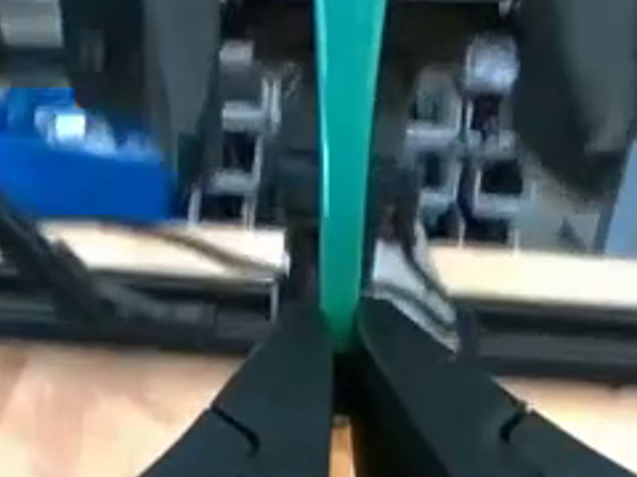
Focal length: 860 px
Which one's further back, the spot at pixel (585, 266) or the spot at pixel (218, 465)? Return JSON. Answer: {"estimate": "spot at pixel (585, 266)"}
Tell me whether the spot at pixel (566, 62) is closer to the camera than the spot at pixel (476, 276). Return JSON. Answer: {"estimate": true}
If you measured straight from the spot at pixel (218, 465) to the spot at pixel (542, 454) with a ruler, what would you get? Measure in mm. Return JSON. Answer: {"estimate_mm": 25}
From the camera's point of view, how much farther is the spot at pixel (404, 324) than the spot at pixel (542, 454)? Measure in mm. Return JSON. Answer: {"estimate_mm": 29}
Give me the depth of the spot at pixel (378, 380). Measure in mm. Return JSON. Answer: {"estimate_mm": 84}
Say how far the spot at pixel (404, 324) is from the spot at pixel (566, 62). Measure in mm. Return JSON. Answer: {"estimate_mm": 51}
